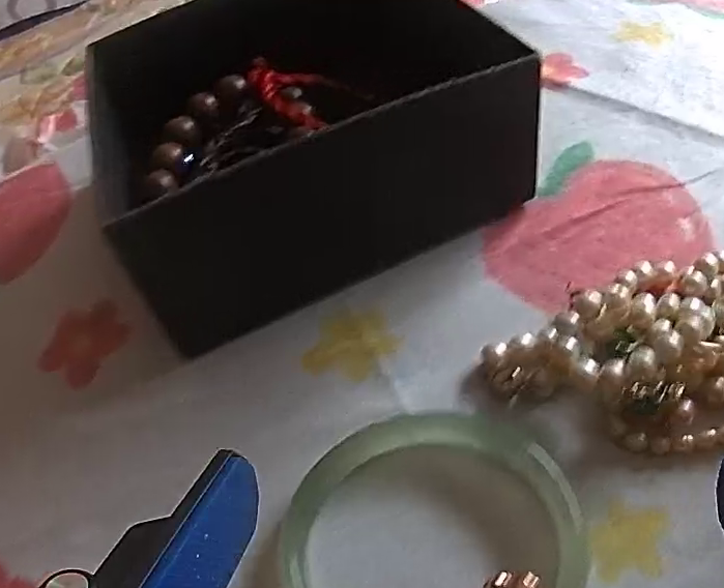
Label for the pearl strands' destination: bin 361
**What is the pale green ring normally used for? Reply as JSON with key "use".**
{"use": "worn on the wrist as jewelry"}

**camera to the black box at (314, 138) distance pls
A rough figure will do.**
About 15 cm

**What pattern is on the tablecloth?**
Fruit and flowers

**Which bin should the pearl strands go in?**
Bin 361

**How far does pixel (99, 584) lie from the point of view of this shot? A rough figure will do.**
About 8 cm

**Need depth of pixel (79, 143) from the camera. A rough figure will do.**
About 28 cm

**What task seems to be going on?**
Sorting or packing jewelry

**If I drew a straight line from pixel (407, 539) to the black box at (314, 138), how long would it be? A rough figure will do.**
About 10 cm

